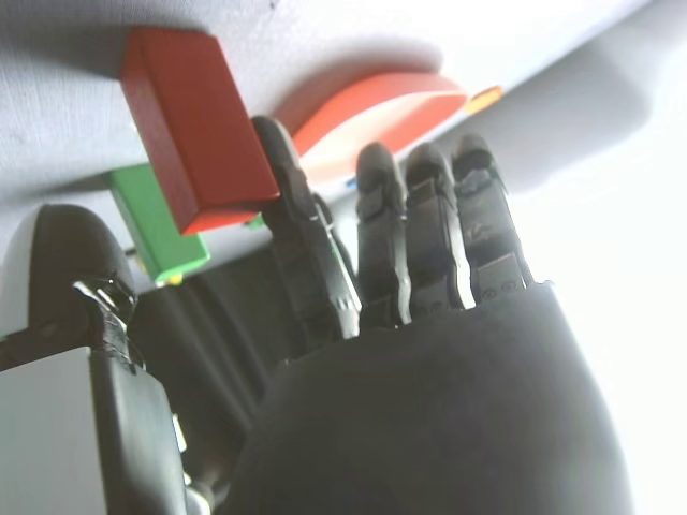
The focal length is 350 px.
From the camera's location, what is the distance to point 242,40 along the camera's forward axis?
0.133 metres

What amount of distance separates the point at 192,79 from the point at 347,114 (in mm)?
95

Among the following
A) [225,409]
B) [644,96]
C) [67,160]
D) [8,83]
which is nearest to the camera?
[8,83]

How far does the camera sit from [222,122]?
0.114 meters

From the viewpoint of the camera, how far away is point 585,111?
0.376 m

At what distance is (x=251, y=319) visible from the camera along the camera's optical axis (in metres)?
0.794

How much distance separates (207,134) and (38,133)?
0.076 metres

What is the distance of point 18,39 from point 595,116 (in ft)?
1.485

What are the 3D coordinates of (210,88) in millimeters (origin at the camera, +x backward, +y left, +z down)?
(-115, 51, -60)

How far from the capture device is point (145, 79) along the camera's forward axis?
108 mm

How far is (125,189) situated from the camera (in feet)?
0.600

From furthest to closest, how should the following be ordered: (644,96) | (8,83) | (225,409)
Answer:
(225,409)
(644,96)
(8,83)

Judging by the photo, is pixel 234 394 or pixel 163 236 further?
pixel 234 394

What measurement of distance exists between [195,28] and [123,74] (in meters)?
0.030

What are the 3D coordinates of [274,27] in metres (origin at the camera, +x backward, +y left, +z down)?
(-0.134, 0.036, -0.094)

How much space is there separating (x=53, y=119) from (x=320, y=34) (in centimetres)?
10.8

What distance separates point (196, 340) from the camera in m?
0.701

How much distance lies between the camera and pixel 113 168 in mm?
180

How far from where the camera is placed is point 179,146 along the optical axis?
10.7cm

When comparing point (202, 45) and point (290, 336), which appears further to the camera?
point (290, 336)

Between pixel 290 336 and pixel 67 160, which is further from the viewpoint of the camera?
pixel 290 336

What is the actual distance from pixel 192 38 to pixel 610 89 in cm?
40.2

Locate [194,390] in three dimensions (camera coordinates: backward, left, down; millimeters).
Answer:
(-695, 339, 229)
